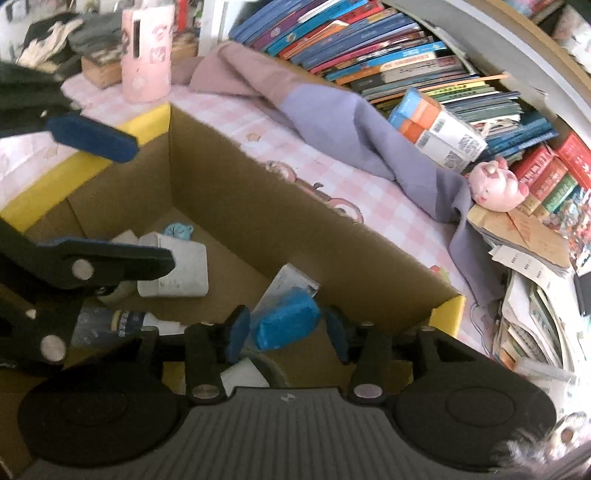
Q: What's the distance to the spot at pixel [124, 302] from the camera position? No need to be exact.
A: 19 centimeters
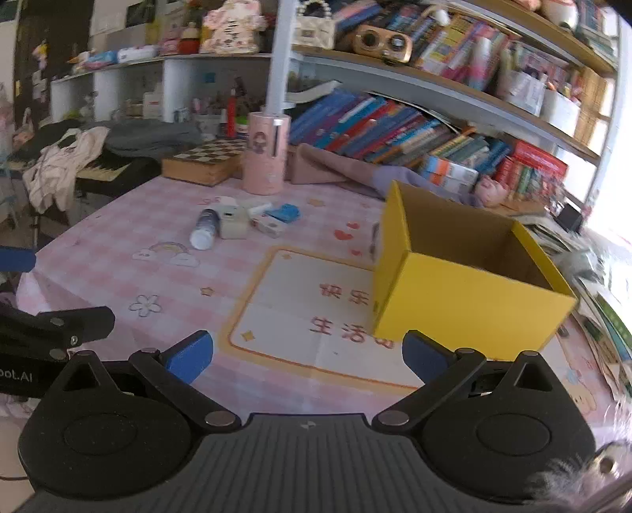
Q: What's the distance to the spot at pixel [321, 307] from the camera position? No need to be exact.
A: 35 centimeters
